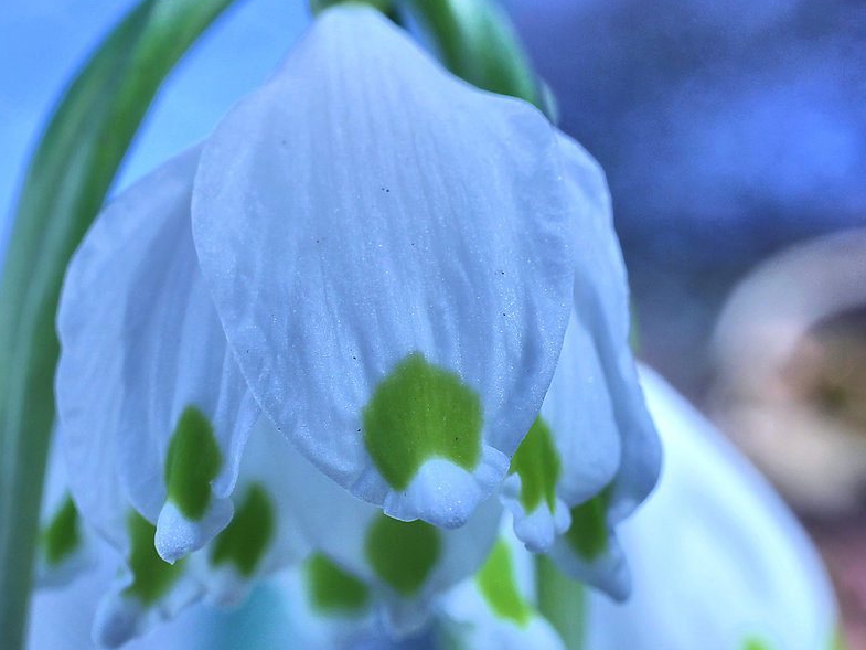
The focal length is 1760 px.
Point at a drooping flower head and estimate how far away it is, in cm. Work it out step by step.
Pixel: (353, 343)
Edges: (77, 502), (607, 194)
Size in the image = √((607 - 77)² + (502 - 194)²) = 613 px
Physical size ≈ 2.7 cm
Distance = focal length · physical size / size in the image = 1760 · 2.7 / 613 = 7.8 cm
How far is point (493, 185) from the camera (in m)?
0.075
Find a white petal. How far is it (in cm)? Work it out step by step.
Pixel: (388, 264)
Edges: (328, 9), (451, 525)
Size in the image = √((451 - 328)² + (525 - 9)²) = 530 px
Physical size ≈ 2.2 cm
Distance = focal length · physical size / size in the image = 1760 · 2.2 / 530 = 7.3 cm
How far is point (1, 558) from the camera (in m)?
0.086
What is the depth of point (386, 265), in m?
0.074
